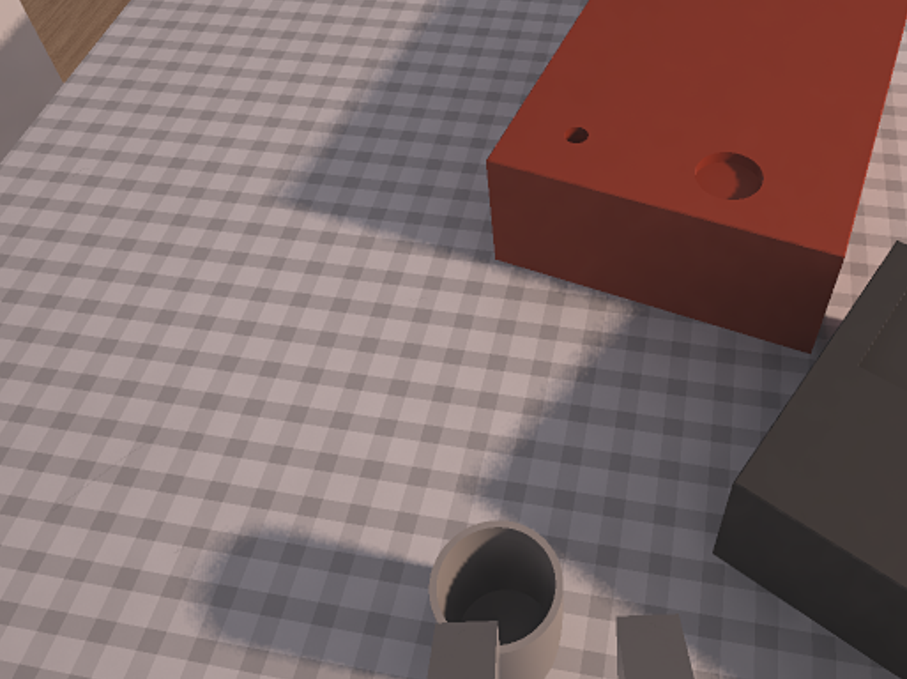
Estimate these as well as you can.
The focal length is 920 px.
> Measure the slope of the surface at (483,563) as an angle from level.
Around 88°
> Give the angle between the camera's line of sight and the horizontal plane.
Around 54°
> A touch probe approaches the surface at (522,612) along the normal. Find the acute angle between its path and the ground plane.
Around 90°
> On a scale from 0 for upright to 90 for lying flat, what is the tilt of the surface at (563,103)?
Around 90°
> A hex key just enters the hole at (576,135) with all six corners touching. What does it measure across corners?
Around 1 cm
